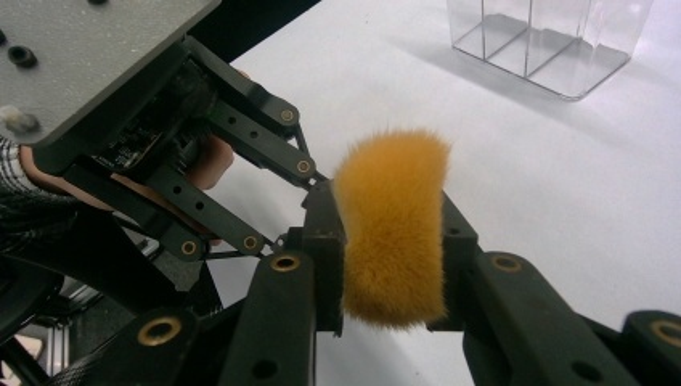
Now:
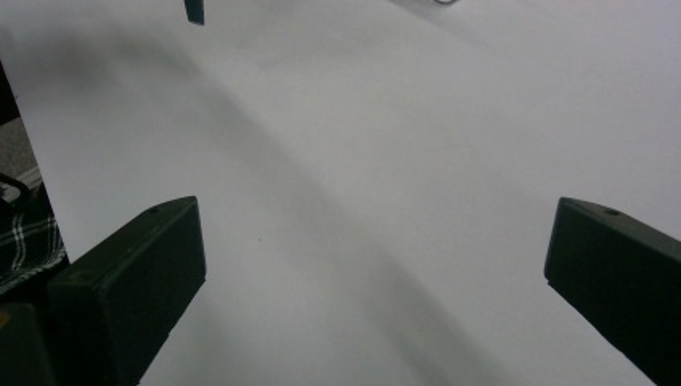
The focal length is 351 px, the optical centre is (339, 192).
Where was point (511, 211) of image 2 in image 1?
out of view
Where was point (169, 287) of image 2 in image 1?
on the gripper
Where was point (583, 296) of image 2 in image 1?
on the gripper
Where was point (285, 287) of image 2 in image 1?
out of view
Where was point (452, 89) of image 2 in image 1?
[598, 202]
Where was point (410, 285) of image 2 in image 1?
out of view
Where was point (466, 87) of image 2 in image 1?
[615, 200]
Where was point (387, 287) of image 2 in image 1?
out of view
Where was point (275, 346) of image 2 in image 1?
out of view
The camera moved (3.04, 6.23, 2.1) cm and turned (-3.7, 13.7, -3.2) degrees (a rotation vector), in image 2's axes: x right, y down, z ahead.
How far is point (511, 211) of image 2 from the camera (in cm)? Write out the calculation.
Match in image 1: out of view, so can't triangulate
Estimated depth ≈ 17.0 cm
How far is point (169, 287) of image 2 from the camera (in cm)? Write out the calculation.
Match in image 1: it moves with the camera, so can't triangulate
Estimated depth ≈ 7.2 cm
